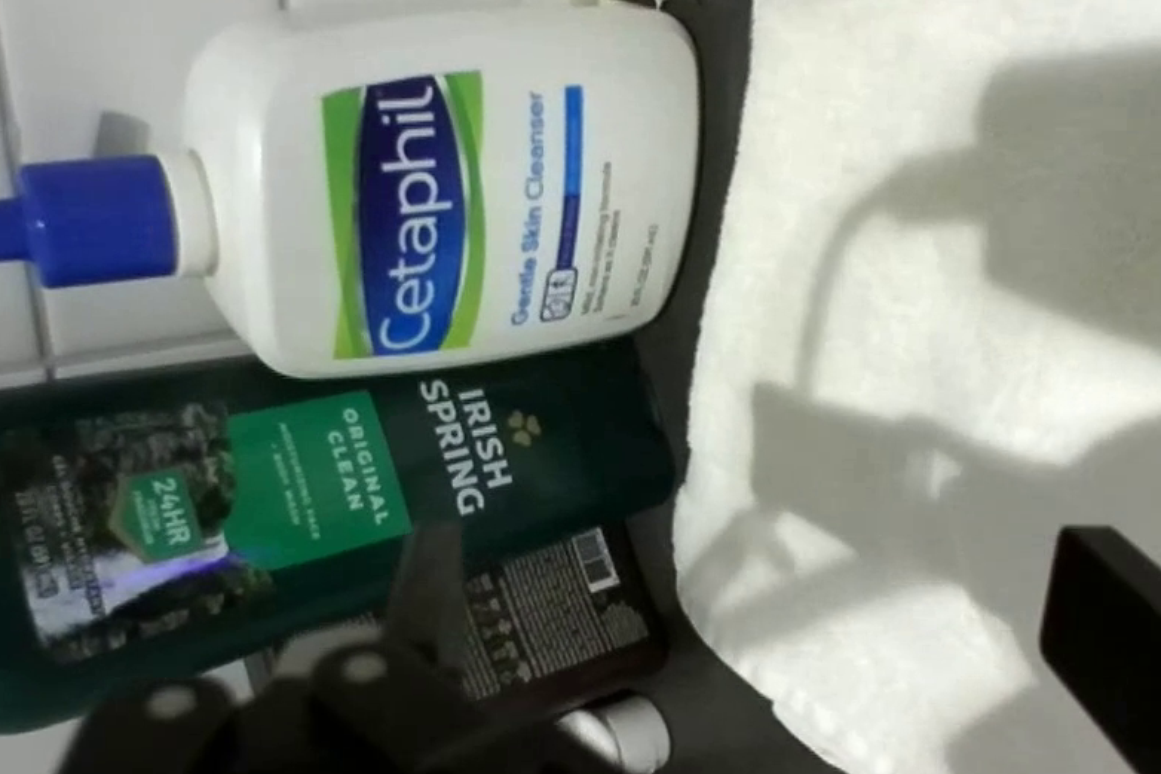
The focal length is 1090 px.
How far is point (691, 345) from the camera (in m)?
0.351
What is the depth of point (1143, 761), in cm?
13.5
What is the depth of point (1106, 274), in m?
0.223
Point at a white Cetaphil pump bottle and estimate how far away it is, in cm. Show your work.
Pixel: (420, 193)
Opposite edges: (303, 20), (318, 376)
Span in the image = √((318 - 303)² + (376 - 20)²) = 356 px
True span ≈ 9.1 cm
Depth = focal length · true span / span in the image = 1090 · 9.1 / 356 = 27.9 cm
